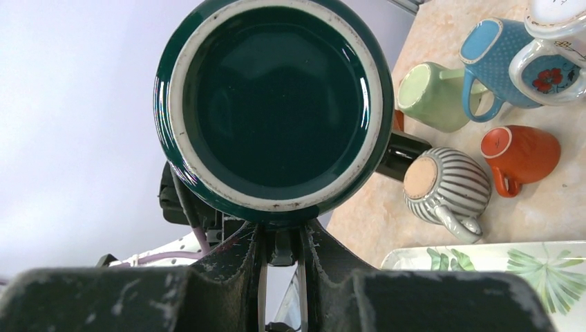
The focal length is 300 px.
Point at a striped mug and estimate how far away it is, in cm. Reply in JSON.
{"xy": [446, 183], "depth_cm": 35.6}
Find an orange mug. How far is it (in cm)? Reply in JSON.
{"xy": [520, 148], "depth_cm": 31.0}
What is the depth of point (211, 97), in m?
0.097
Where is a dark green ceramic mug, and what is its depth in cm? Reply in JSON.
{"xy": [273, 86], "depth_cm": 9.7}
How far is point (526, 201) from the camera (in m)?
0.331
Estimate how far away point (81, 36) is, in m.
0.617
